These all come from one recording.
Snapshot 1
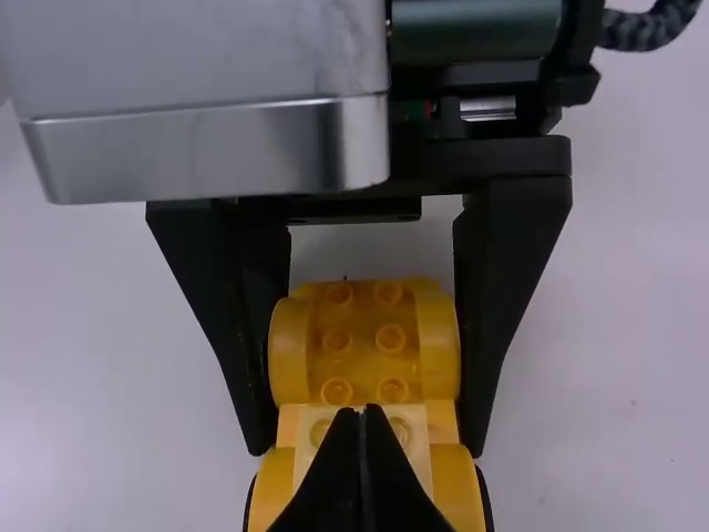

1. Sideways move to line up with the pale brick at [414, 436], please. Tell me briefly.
Estimate: 0.013 metres to the right.
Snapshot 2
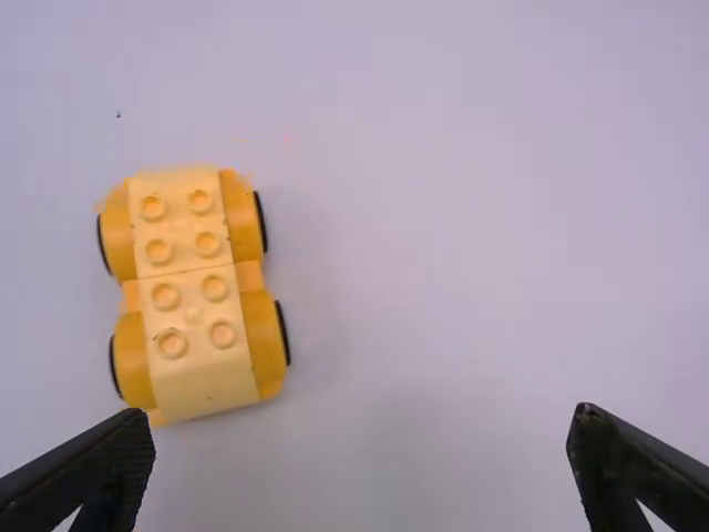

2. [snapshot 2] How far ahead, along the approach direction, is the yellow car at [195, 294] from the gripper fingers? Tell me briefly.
The yellow car at [195, 294]: 0.056 metres.
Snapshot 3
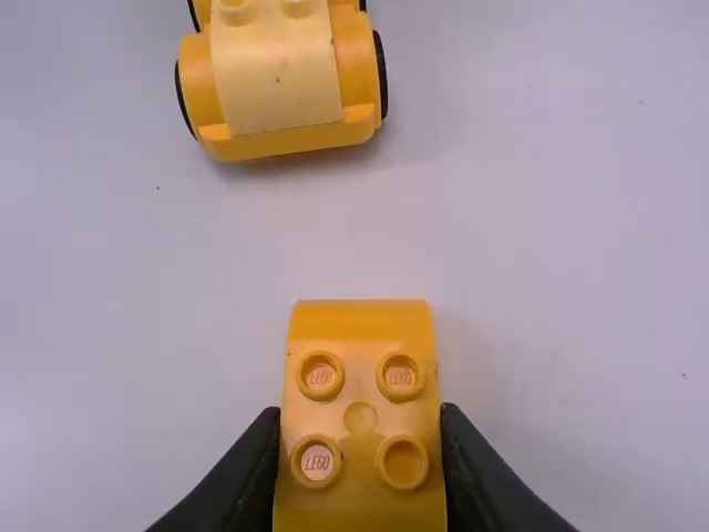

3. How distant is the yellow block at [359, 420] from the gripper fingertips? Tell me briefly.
Around 0.012 metres, I'd say.
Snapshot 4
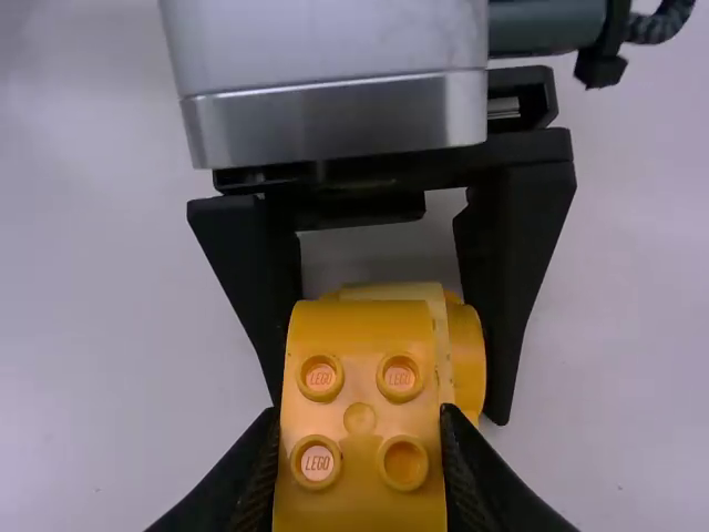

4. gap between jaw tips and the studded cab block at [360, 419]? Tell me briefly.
The fingertips are 0.011 metres from the studded cab block at [360, 419].
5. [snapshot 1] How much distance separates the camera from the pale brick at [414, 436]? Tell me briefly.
About 0.101 metres.
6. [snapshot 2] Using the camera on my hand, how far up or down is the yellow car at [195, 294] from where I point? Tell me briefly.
Go 0.003 metres up.
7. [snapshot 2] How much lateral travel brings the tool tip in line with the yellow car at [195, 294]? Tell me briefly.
About 0.054 metres to the left, I think.
